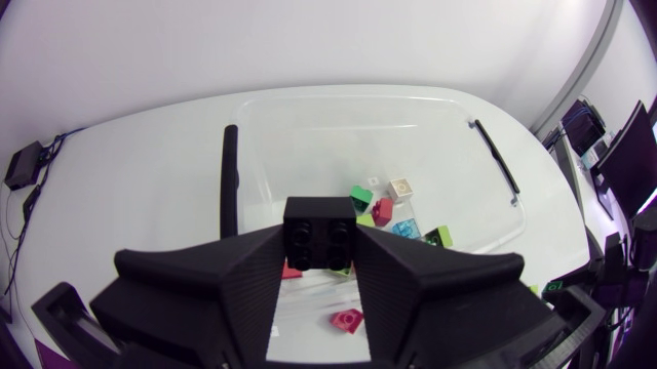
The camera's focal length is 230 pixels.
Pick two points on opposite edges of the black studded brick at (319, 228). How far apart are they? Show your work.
Physical size: about 3.4 cm
Edges: (319, 197), (319, 269)
Apparent size = 269 - 197 = 72 px
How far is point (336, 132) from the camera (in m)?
0.26
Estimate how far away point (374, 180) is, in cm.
35.7
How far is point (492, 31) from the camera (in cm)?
45.5
